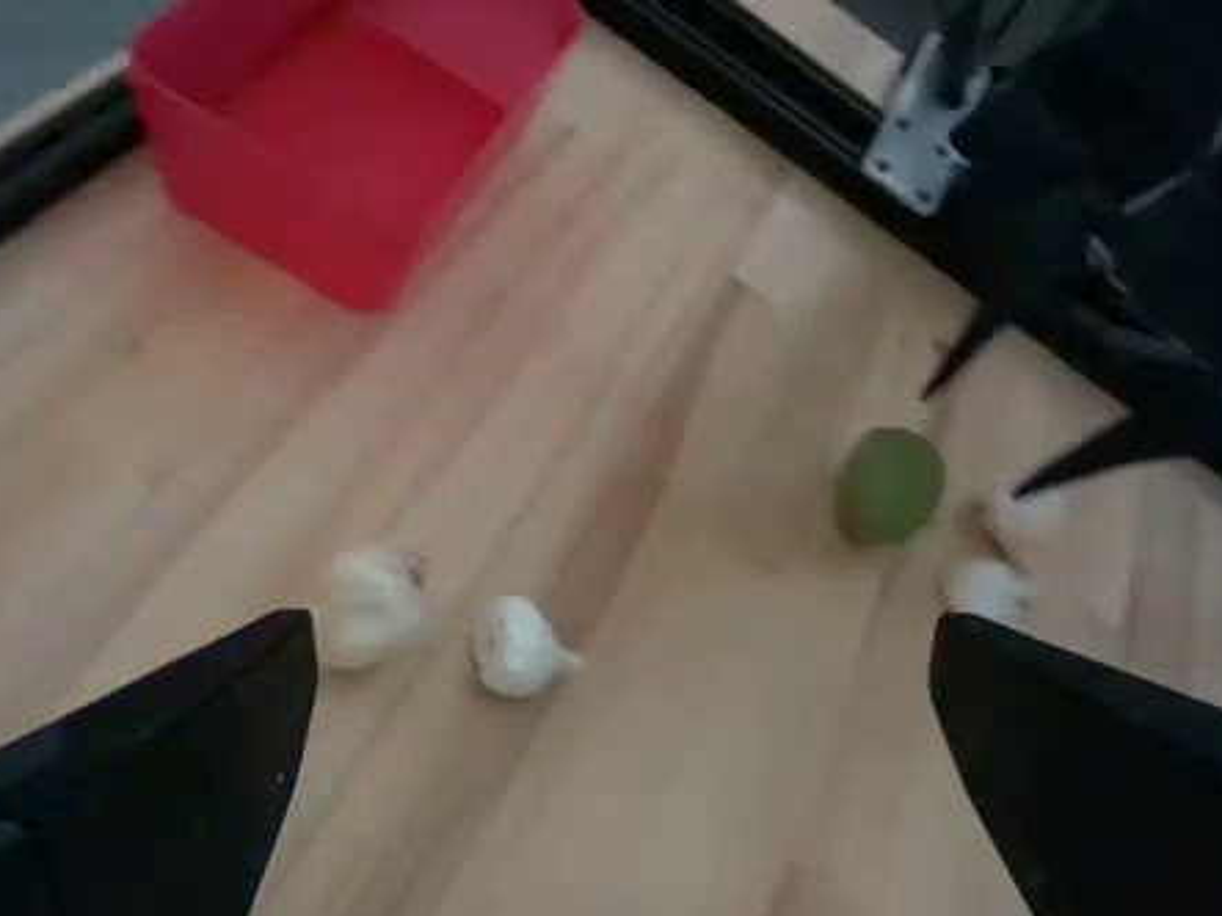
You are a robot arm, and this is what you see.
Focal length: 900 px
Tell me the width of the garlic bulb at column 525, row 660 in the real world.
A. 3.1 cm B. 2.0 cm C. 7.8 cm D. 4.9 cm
A

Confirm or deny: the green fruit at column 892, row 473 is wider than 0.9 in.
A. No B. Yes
B

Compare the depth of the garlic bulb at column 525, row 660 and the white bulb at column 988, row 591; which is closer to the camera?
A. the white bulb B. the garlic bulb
B

